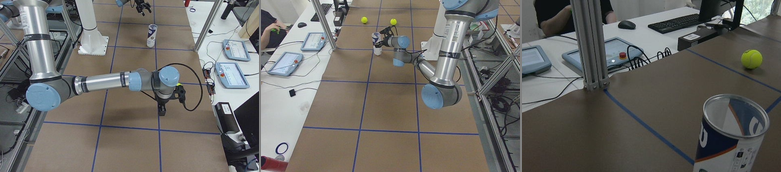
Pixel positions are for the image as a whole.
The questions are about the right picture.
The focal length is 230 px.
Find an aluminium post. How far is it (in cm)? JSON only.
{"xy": [588, 24], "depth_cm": 56.4}
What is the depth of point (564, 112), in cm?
62.9
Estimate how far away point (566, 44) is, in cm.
128.0
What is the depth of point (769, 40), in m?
1.248
